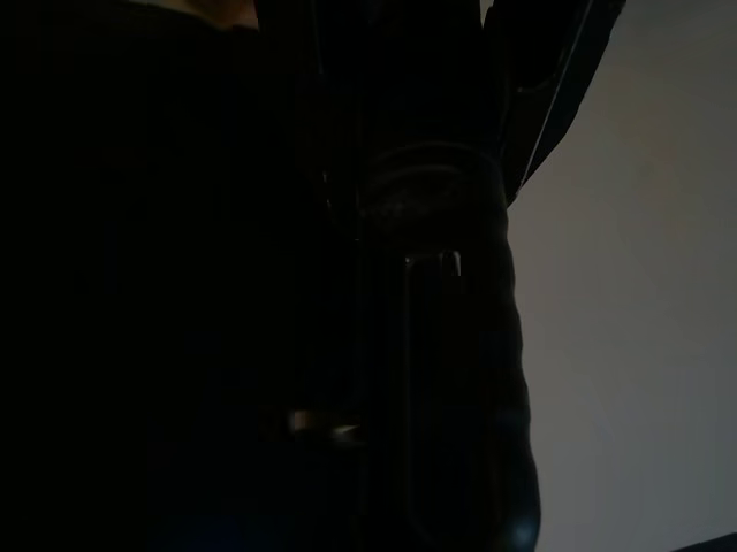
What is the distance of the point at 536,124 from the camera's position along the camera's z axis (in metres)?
0.070

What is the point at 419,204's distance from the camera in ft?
0.202

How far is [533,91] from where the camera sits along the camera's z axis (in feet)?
0.215

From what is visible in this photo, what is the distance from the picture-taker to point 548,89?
6.5 cm

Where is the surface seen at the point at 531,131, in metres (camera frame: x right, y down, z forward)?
(0.025, -0.021, 0.071)

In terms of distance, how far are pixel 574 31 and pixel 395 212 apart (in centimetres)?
3.2

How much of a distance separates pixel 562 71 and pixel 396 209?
0.096 feet

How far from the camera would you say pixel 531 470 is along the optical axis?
0.065 m

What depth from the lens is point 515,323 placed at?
6.3 cm

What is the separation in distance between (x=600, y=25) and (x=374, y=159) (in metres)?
0.034

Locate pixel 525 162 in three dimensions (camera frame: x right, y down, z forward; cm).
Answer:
(2.6, -1.8, 7.7)

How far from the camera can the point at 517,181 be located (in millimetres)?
78

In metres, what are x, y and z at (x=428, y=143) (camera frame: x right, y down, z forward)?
(0.008, -0.017, 0.061)

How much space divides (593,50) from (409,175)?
0.099ft

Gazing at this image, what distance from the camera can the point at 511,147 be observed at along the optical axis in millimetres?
73

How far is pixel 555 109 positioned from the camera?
68mm
